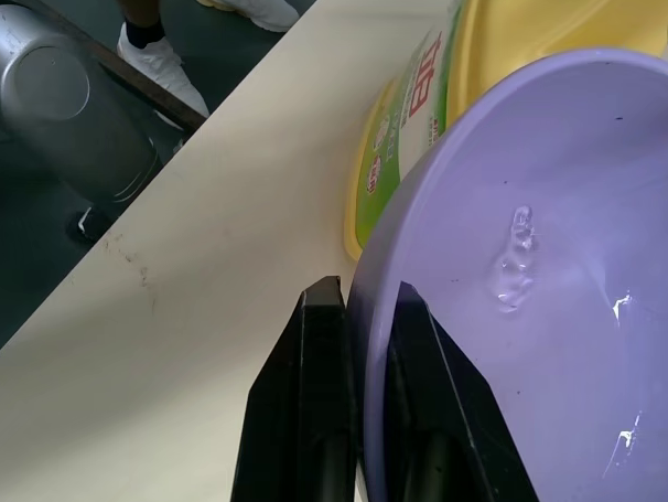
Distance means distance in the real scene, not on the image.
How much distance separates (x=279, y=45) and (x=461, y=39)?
18.0cm

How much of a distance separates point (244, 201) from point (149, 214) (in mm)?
58

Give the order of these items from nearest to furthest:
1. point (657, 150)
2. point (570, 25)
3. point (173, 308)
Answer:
point (657, 150) → point (570, 25) → point (173, 308)

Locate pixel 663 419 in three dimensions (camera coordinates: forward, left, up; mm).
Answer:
(139, -107, -55)

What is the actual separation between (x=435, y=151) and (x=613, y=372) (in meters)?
0.118

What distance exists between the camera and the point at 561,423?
0.137 m

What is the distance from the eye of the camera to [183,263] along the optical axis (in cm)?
26.3

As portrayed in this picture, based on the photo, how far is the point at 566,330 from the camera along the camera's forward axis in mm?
140

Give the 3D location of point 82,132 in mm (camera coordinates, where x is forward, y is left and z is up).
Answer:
(337, 197, 92)

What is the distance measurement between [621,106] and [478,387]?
7.8 centimetres

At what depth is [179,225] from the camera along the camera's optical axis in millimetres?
266

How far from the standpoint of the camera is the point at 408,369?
6.4 centimetres

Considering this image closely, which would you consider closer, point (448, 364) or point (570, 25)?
point (448, 364)

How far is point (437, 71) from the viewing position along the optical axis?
7.36 inches

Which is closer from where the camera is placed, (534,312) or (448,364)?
(448,364)

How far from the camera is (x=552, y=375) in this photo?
13.8 centimetres

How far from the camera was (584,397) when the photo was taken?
14.0 centimetres

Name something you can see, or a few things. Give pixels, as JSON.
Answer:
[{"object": "small clear blob", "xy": [516, 253]}]
